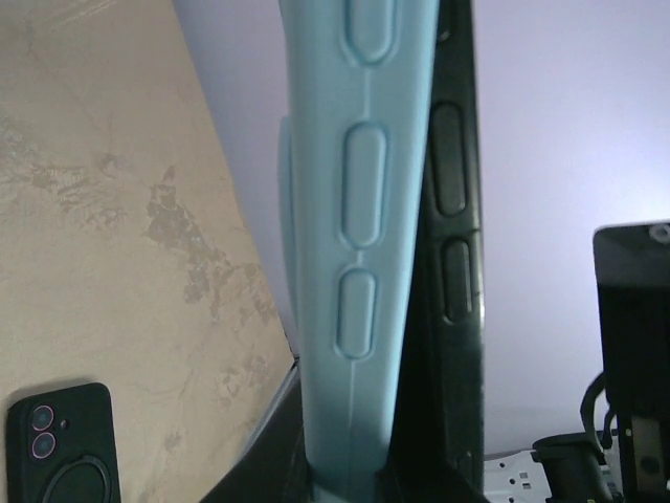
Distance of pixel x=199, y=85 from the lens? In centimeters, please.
63.4
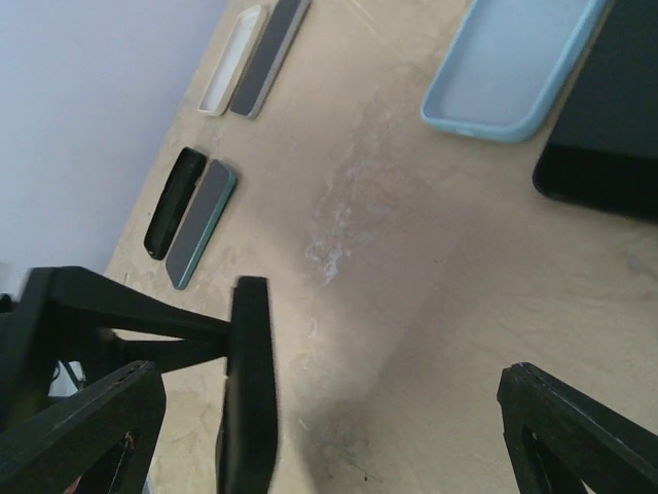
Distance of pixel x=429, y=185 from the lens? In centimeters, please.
24.2
